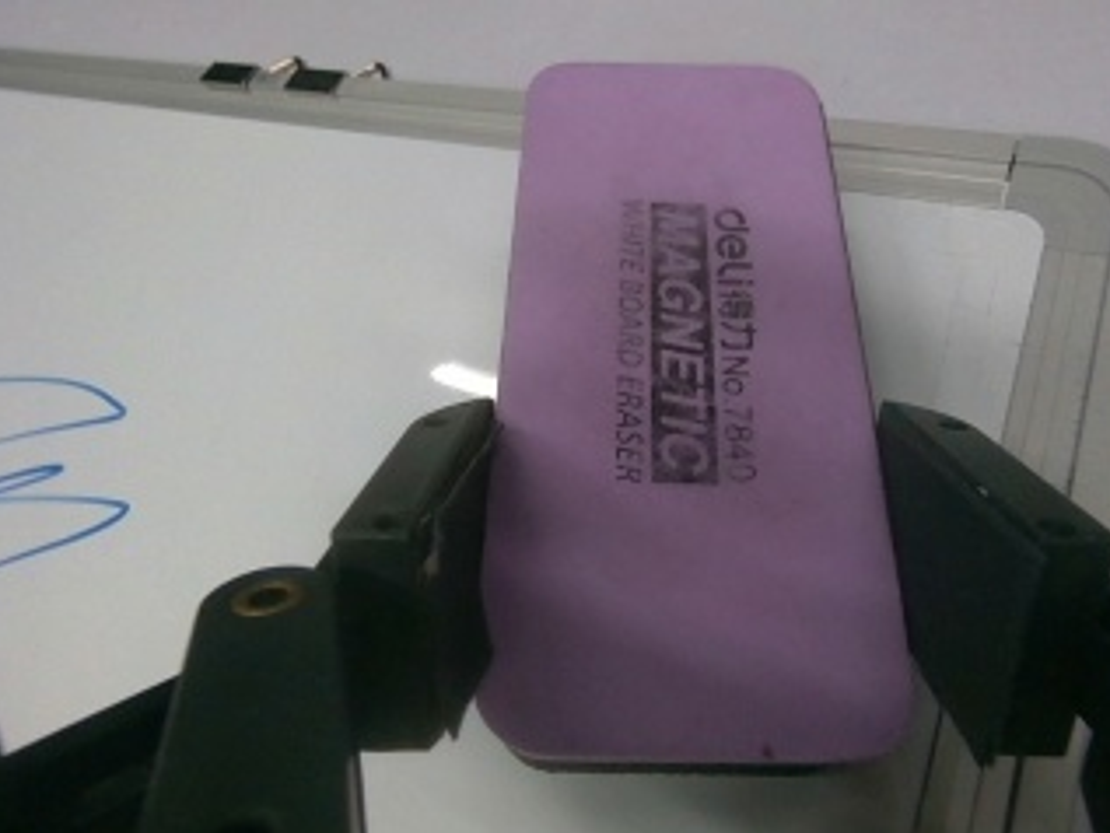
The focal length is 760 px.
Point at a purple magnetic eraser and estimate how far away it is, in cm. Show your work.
Pixel: (695, 614)
Edge pixels: (498, 418), (870, 418)
Apparent size = 870 - 498 = 372 px
True size ~ 4.3 cm
Distance from the camera = focal length * true size / apparent size = 760 * 4.3 / 372 = 8.8 cm
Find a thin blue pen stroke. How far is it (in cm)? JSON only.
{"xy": [5, 491], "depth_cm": 17.2}
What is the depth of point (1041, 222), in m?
0.137
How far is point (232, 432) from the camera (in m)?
0.163
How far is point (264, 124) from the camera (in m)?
0.209
